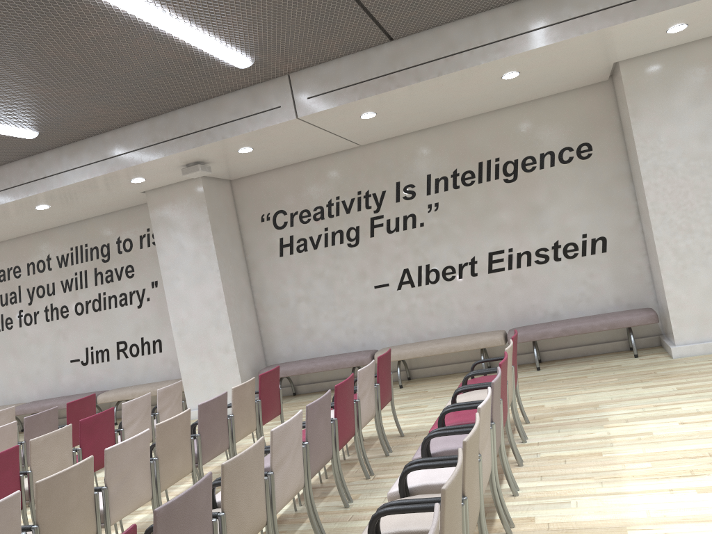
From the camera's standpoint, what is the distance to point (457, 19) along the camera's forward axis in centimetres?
621

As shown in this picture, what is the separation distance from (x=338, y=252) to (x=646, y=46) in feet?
15.8

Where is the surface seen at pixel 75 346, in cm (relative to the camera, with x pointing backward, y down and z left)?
(-1098, 141, 499)

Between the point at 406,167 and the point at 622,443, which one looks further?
the point at 406,167

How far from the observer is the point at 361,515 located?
14.3 ft

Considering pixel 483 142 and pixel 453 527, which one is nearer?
pixel 453 527

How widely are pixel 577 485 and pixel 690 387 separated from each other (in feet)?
8.01

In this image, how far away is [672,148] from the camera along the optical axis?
7068mm

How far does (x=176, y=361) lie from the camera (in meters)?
10.3

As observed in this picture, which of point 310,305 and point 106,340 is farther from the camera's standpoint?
point 106,340

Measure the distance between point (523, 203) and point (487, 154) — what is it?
85cm

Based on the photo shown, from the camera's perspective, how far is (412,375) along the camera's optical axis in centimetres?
900

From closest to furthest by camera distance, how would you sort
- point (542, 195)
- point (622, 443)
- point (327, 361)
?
point (622, 443) < point (542, 195) < point (327, 361)

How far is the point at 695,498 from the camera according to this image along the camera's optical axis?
3641mm

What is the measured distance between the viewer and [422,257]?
29.3ft

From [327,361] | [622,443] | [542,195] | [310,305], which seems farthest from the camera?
[310,305]

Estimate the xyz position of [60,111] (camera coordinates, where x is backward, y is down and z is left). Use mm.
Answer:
(-6613, -1673, 3166)

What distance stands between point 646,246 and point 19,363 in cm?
1076

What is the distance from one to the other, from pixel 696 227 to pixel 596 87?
2.29 meters

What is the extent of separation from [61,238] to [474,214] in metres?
7.26

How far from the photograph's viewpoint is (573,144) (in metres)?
8.20

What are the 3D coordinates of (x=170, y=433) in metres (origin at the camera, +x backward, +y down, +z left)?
(-4.66, 1.25, 1.40)

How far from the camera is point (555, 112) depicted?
8241mm
